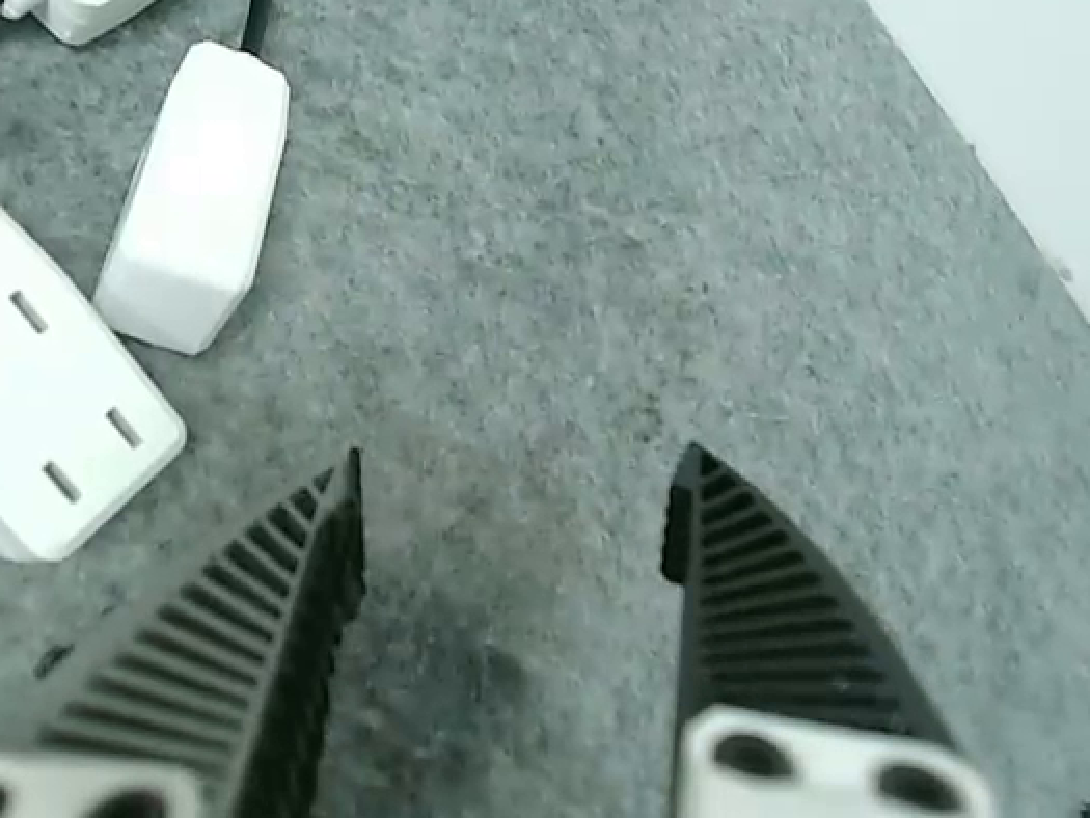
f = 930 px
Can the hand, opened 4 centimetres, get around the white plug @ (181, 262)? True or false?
true
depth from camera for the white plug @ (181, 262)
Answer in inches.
5.7 inches from the camera.
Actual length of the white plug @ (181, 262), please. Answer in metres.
It comes to about 0.054 metres.
